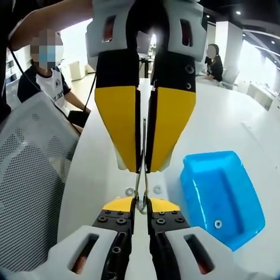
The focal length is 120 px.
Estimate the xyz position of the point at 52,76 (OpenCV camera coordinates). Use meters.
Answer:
(-0.526, -0.386, 0.530)

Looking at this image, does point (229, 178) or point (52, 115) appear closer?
point (229, 178)

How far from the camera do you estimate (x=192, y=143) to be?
0.281m

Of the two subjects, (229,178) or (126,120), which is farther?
(229,178)

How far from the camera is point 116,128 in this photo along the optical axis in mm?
60

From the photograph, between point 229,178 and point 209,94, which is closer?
point 229,178

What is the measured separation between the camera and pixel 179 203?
178mm

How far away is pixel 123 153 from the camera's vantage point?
0.211 feet

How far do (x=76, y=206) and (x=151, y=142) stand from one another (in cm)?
19.0

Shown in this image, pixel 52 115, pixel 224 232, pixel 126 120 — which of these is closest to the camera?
pixel 126 120

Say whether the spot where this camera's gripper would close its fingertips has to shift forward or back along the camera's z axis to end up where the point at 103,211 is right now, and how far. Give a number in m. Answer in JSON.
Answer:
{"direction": "back", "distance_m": 0.049}

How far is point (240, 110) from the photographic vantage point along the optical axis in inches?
18.04

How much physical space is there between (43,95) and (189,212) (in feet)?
1.212

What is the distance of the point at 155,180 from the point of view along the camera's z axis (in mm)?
212

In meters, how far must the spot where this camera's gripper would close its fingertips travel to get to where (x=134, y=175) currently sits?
0.097

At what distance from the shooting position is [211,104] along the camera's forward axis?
455 millimetres

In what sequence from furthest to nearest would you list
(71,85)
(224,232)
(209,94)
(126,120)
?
(71,85)
(209,94)
(224,232)
(126,120)

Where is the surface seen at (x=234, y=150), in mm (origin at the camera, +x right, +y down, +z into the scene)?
(255, 28, 263)

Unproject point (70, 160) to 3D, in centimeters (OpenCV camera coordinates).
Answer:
(-16.6, 4.7, 26.1)

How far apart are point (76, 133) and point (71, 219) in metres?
0.212

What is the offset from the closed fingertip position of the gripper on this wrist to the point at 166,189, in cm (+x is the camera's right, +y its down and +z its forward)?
(3.8, 2.2, 7.4)

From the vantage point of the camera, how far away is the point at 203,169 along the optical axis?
210 millimetres

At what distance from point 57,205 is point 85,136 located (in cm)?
18.1

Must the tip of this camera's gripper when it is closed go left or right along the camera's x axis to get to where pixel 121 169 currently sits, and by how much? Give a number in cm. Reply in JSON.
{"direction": "left", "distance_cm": 1.8}

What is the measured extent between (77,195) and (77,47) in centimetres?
455.3

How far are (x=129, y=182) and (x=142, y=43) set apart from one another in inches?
33.10

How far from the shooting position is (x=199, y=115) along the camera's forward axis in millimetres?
381
